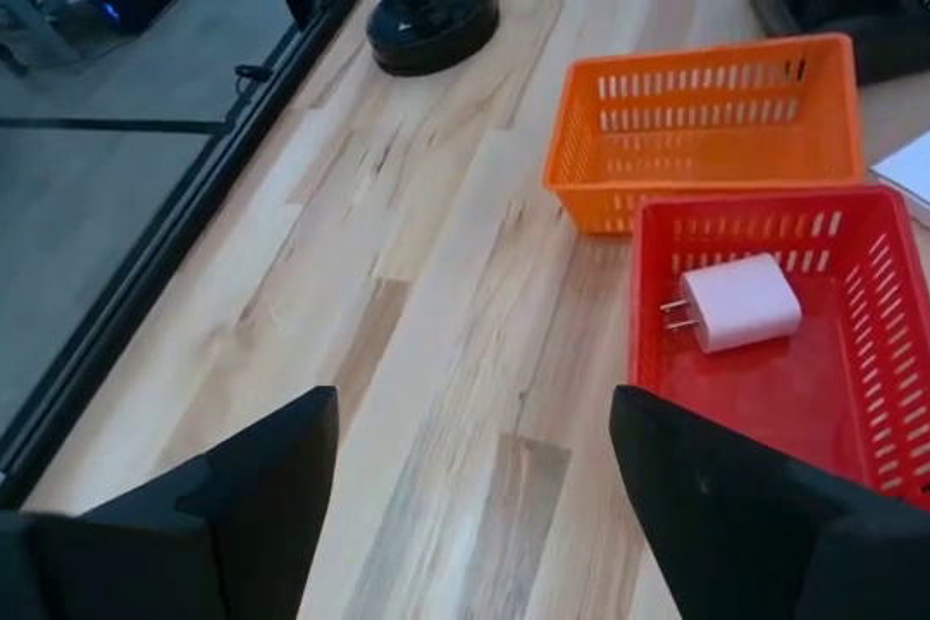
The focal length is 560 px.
Q: After flipping this image so left swaps with right, is the red bin near (768, 369) on the right or left?
A: left
Q: If I flick the pale pink cube near (737, 300) sideways toward whichever left-or-right border of the image is farthest, does it go left or right?
A: left
